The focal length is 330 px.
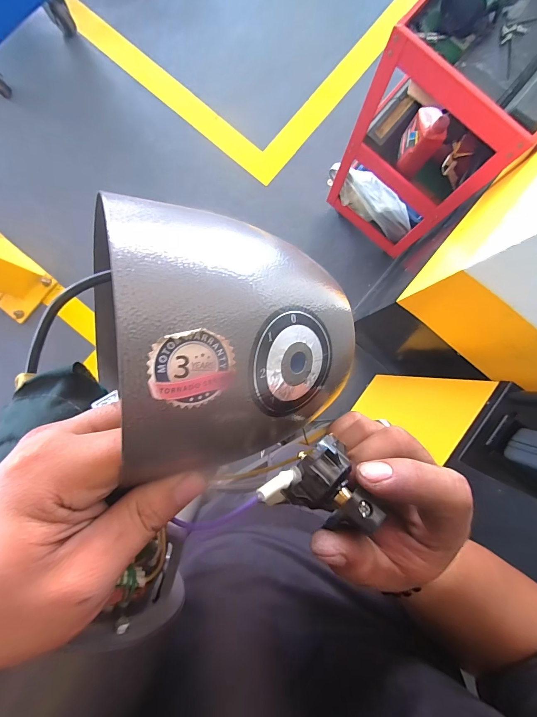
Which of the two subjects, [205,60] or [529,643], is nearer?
[529,643]

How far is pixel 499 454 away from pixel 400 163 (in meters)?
0.775

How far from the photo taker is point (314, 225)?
1407 millimetres

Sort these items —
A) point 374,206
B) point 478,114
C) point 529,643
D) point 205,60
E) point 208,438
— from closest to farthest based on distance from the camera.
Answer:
1. point 208,438
2. point 529,643
3. point 478,114
4. point 374,206
5. point 205,60

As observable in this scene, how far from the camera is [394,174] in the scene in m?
0.929

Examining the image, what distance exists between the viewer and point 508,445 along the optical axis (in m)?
0.559

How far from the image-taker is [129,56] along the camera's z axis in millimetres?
1342

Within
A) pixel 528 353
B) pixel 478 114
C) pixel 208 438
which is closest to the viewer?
pixel 208 438

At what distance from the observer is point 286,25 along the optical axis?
129.9 cm

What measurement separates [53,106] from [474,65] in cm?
151.5

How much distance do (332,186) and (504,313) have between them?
0.836 metres

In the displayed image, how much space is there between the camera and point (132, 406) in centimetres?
12.1

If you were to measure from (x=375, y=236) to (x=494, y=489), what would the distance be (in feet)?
3.238

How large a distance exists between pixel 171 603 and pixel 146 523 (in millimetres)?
144

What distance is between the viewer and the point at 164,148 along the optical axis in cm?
140.4

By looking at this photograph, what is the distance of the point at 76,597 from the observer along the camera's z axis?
0.392 ft

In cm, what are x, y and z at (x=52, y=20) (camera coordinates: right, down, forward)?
(-81.2, -127.0, 122.7)

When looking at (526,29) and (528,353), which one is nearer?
(528,353)

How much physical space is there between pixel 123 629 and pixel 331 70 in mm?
1758

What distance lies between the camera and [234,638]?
23.7 centimetres

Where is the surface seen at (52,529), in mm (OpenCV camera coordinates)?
(-81, 64, 122)

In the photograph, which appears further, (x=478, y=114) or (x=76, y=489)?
(x=478, y=114)

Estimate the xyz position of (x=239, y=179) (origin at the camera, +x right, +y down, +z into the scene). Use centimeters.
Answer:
(-12.6, -76.7, 140.2)
